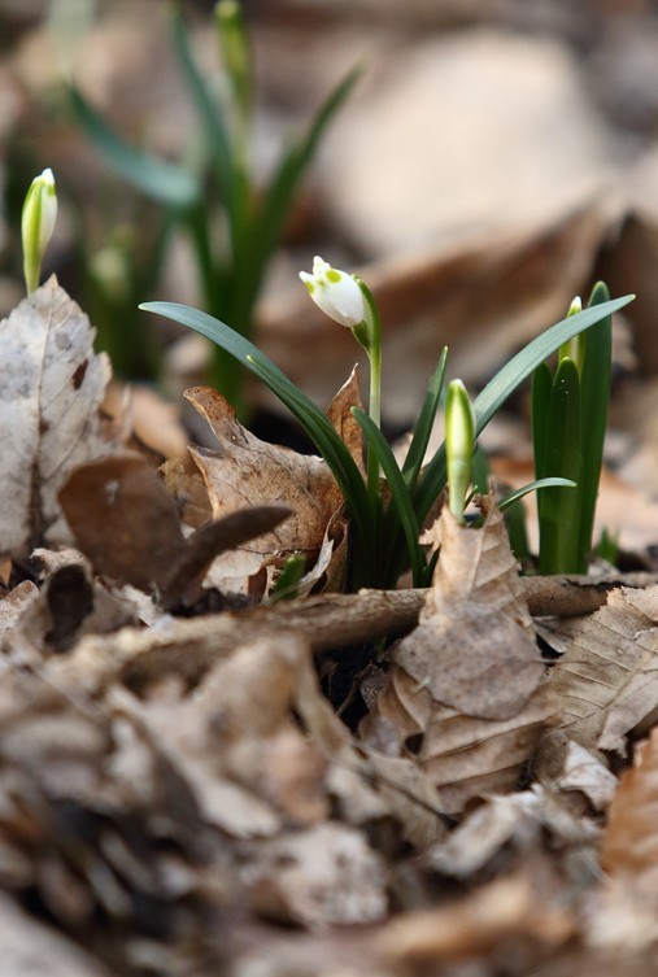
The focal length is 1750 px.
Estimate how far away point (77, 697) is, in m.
0.375
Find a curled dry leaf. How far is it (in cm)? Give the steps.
Pixel: (469, 672)
Edges: (456, 812), (487, 504)
Apparent size = √((487 − 456)² + (812 − 504)²) = 310 px
Physical size ≈ 7.5 cm
Depth = focal length × physical size ÷ apparent size = 1750 × 7.5 ÷ 310 = 42.3 cm
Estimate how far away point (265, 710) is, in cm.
37.7
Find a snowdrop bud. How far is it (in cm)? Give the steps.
Pixel: (458, 444)
Edges: (458, 380), (458, 518)
Apparent size = 518 − 380 = 138 px
Physical size ≈ 3.3 cm
Depth = focal length × physical size ÷ apparent size = 1750 × 3.3 ÷ 138 = 41.8 cm
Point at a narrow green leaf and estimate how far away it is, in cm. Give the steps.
Pixel: (595, 417)
Edges: (584, 570), (600, 282)
Apparent size = √((600 − 584)² + (570 − 282)²) = 288 px
Physical size ≈ 8.1 cm
Depth = focal length × physical size ÷ apparent size = 1750 × 8.1 ÷ 288 = 49.2 cm
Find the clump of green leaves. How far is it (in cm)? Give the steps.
Pixel: (402, 480)
Edges: (146, 305), (562, 484)
Apparent size = √((562 − 146)² + (484 − 305)²) = 453 px
Physical size ≈ 11.7 cm
Depth = focal length × physical size ÷ apparent size = 1750 × 11.7 ÷ 453 = 45.2 cm
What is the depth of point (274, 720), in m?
0.379
